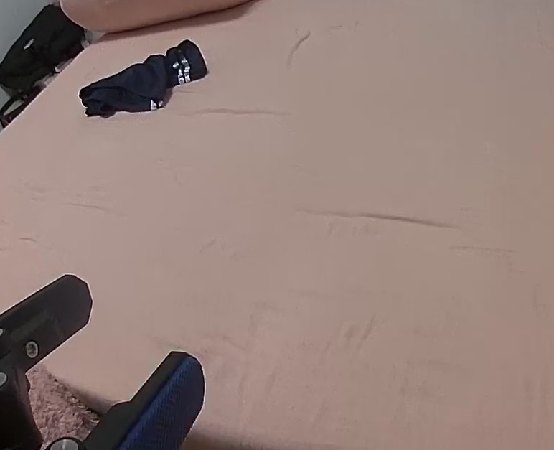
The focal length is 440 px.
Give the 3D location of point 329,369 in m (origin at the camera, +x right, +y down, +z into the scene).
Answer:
(0.039, 0.117, 0.345)

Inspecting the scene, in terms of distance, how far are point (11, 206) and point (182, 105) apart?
13.42 inches

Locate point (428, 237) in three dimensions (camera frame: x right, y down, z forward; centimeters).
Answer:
(14.4, 1.2, 41.0)

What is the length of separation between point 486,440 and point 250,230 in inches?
12.22

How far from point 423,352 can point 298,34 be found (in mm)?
656

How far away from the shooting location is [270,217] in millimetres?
483

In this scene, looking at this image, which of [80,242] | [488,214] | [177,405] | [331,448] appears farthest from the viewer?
[80,242]

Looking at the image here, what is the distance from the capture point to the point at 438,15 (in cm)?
72.9

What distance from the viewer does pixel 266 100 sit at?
2.137 ft

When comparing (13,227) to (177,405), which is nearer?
(177,405)

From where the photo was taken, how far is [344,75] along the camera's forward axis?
2.128ft

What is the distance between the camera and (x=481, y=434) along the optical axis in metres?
0.27

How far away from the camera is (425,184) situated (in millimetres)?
458

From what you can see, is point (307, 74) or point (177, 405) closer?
point (177, 405)

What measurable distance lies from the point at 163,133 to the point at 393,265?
0.43m

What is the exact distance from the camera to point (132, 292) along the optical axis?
46.0cm

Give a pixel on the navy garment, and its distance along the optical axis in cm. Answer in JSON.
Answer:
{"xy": [146, 79], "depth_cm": 74.5}

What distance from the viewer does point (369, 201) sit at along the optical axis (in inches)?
18.24
